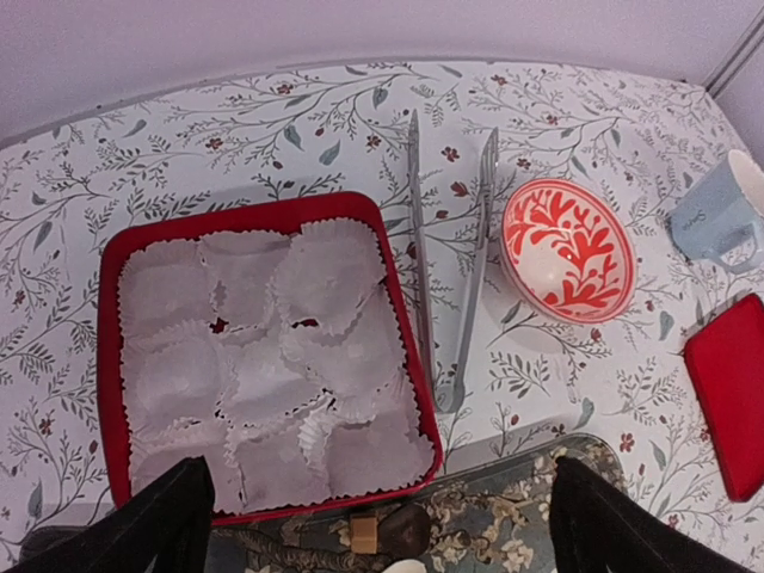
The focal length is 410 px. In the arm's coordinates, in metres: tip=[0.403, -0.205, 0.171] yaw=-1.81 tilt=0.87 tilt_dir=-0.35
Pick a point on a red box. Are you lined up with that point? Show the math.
Red box: at (282, 215)
Where the gripper would land if it went straight down: (348, 467)
Error right in the picture ≈ -0.048 m
Error up in the picture ≈ 0.156 m
Picture right, in the arm's axes = (cos(yaw), sin(yaw)) = (cos(-1.81), sin(-1.81)) = (-0.237, -0.972)
Picture up, in the arm's axes = (-sin(yaw), cos(yaw)) = (0.972, -0.237)
Move = error right × picture right + error up × picture up = -0.048 × (-0.237, -0.972) + 0.156 × (0.972, -0.237) = (0.163, 0.010) m
New position = tip + move = (0.403, -0.205) + (0.163, 0.010) = (0.566, -0.195) m
Length of the move = √(0.163² + 0.010²) = 0.163 m
Lined up (within 0.02 m)? 0.163 ≥ 0.02, so no
